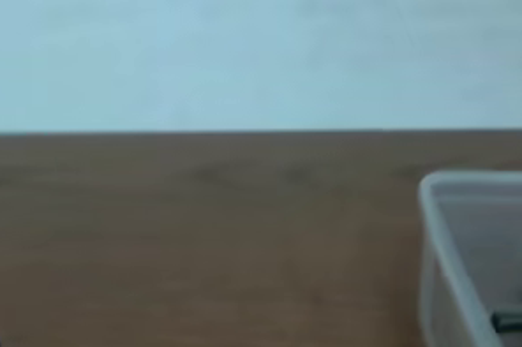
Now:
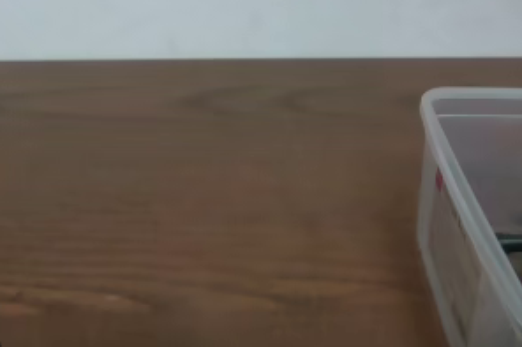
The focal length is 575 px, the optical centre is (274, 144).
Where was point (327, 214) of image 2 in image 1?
[332, 290]
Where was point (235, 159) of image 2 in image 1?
[243, 234]
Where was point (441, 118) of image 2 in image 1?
[440, 202]
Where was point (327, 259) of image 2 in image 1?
[332, 337]
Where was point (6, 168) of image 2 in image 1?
[21, 242]
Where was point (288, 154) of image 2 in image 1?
[294, 229]
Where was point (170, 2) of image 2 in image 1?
[181, 80]
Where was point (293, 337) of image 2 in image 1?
out of view
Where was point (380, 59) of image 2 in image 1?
[383, 132]
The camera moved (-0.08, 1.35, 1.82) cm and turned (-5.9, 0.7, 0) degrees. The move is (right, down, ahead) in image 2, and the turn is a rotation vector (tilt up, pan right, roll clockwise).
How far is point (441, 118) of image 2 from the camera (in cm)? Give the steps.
Match in image 1: (440, 202)
Lens distortion: small
Without the rotation = (440, 202) rotated by (5.9, -0.7, 0) degrees = (432, 142)
Disparity in y = 142 − 118 = 24 px
Pixels from centre = 142 − 144 = -2 px
Depth = (focal length × move down − pixels from centre × move ahead) / disparity = (575 × 1.35 − (-2) × 1.82) / 24 = (776.25 − (-3.64)) / 24 = 779.89 / 24 = 32.5 cm
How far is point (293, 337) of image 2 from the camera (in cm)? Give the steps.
Match in image 1: out of view, so can't triangulate
Estimated depth ≈ 30.2 cm
